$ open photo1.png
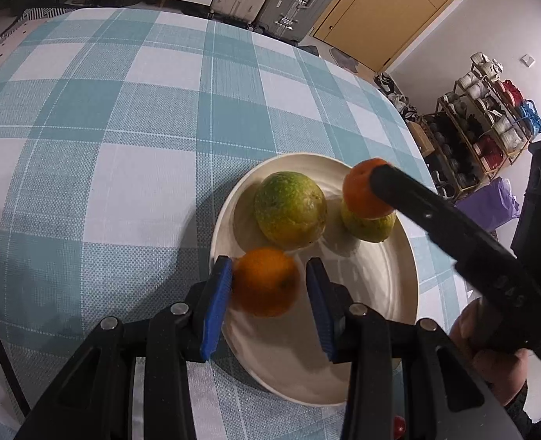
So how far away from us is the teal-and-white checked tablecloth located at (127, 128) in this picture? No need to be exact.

I'd say 0.16 meters.

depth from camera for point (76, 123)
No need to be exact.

I'd say 0.14 meters.

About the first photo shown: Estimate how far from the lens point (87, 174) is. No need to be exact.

Point (87, 174) sits about 0.13 meters away.

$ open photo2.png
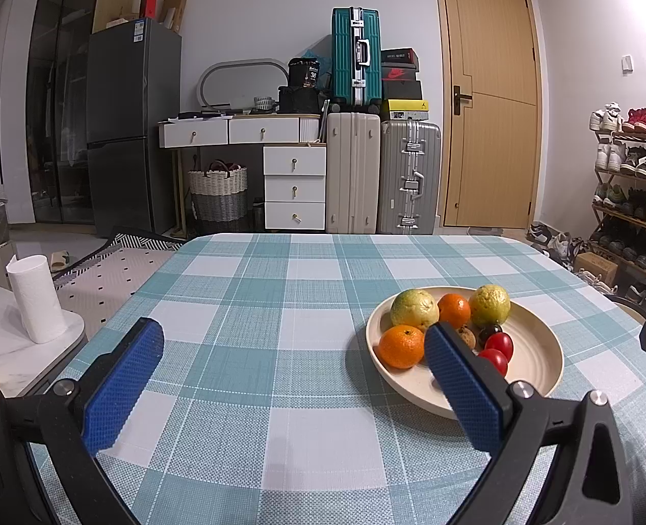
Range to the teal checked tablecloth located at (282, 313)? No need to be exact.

Approximately 0.37 meters.

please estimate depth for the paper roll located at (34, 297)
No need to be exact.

The camera is 0.30 meters from the paper roll located at (34, 297).

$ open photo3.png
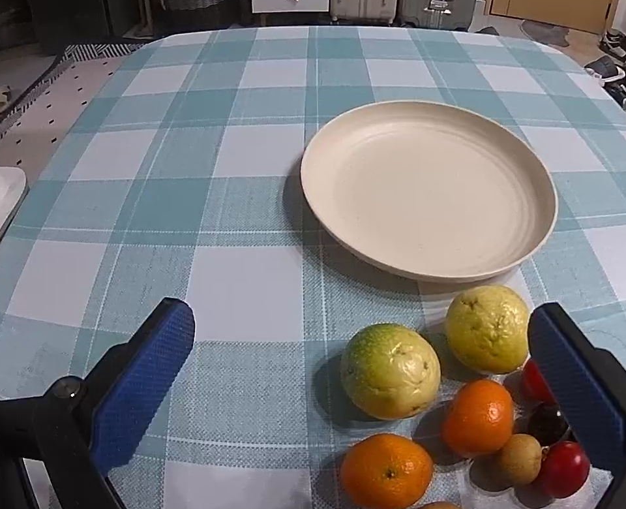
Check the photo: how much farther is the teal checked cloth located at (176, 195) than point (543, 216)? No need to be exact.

Just about 0.04 meters.

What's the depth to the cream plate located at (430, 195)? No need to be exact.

Somewhere near 0.32 meters.

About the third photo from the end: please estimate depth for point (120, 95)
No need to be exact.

0.17 meters from the camera.

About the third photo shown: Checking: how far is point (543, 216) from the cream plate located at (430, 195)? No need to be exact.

approx 0.10 meters

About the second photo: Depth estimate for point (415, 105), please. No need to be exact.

Depth: 1.76 meters.

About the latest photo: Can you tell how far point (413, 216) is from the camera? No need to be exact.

The depth is 0.30 meters.

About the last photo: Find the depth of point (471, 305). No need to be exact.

Maybe 0.21 meters.

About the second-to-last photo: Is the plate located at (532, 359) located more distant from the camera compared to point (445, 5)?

No

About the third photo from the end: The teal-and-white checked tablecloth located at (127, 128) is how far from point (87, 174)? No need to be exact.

0.05 meters or so.

